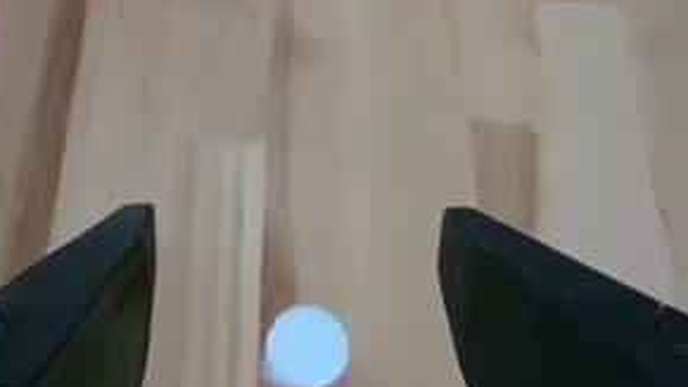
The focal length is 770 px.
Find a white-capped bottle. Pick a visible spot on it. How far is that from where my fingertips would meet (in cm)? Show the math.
Where the fingertips would meet: pixel (313, 246), depth ≈ 11.0 cm
White-capped bottle: pixel (307, 350), depth ≈ 24.4 cm
Forward = object depth - fingertip depth = 24.4 - 11.0 = 13.4 cm
Right of the fingertips ≈ 1.1 cm
Down from the fingertips ≈ 5.7 cm
Total distance = √(forward² + right² + down²) = √(13.4² + 1.1² + 5.7²) = 14.6 cm
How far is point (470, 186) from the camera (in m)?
0.340
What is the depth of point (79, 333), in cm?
6.8
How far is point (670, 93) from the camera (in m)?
0.367
